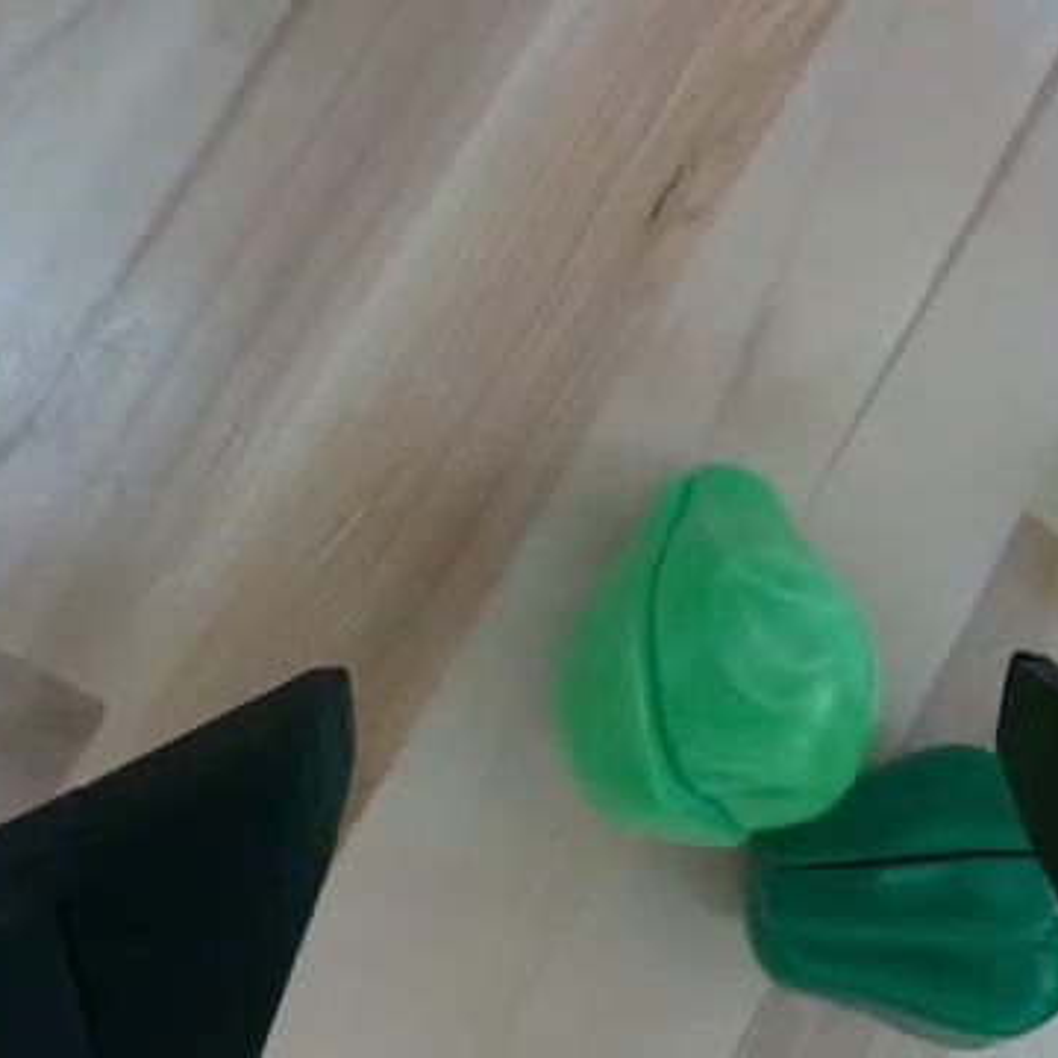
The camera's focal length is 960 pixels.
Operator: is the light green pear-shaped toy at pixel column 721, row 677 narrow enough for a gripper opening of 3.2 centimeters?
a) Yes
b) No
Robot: b) No
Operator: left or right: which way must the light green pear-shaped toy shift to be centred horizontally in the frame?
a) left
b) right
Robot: a) left
